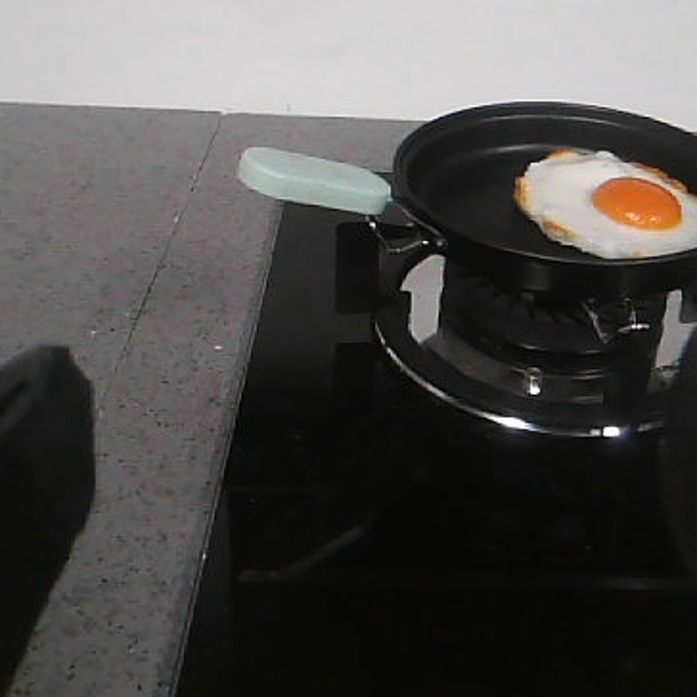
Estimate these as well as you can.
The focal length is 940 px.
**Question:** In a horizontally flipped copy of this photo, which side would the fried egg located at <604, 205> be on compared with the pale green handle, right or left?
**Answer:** left

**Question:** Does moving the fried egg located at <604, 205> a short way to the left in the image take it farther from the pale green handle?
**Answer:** no

